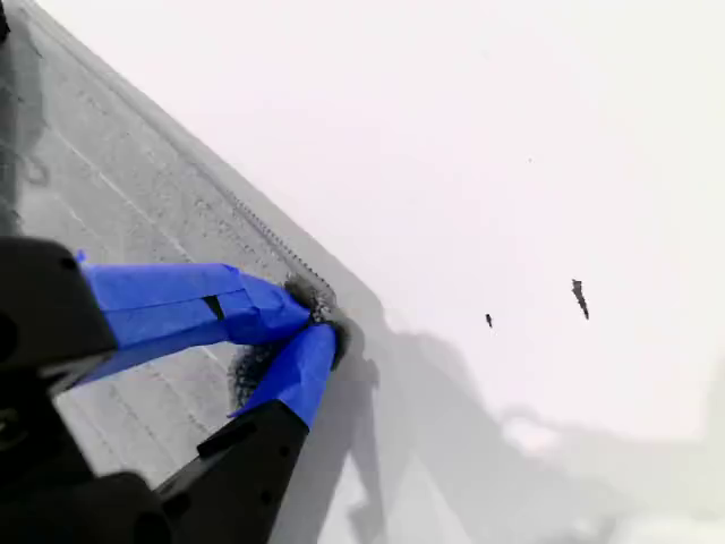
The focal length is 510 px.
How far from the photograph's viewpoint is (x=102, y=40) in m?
0.193

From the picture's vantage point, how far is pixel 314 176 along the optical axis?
158 millimetres

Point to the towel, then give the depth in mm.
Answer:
(102, 215), 193 mm

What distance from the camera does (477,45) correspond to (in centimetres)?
13.7

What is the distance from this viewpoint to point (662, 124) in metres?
0.120

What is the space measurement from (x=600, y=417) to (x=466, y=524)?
47 mm

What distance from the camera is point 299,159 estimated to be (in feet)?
0.525

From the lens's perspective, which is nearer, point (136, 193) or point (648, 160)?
point (648, 160)

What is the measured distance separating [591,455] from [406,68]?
11.4 centimetres

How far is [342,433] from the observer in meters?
0.162

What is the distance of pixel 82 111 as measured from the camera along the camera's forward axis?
0.197 m

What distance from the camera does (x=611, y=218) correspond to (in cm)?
12.5

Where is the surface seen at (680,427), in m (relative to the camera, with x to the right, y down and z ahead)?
(0.073, 0.037, 0.120)

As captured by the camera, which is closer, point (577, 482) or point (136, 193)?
point (577, 482)

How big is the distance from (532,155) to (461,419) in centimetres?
7.3

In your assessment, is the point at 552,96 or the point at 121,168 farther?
the point at 121,168

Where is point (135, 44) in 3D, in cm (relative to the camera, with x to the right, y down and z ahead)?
(-8.4, -8.2, 18.6)

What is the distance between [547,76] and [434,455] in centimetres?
10.6
